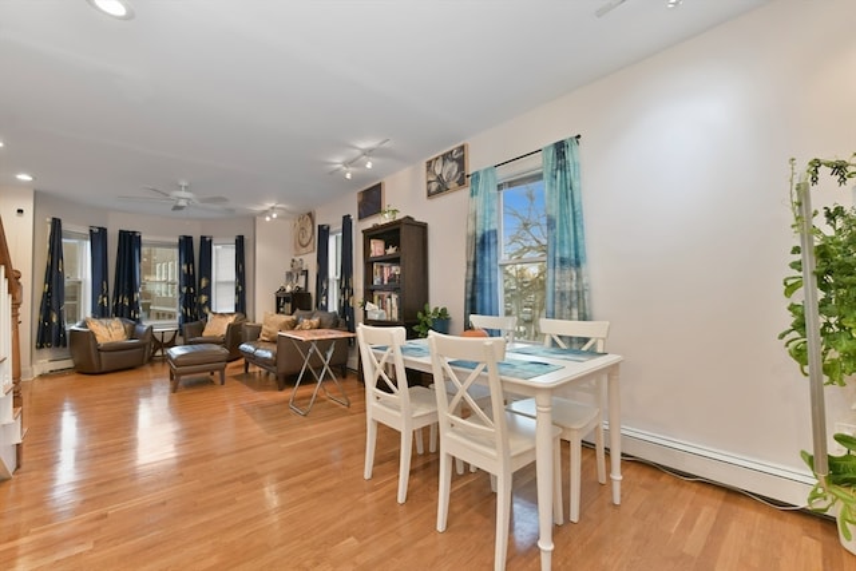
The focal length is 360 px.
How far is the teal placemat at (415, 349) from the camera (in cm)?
225.0
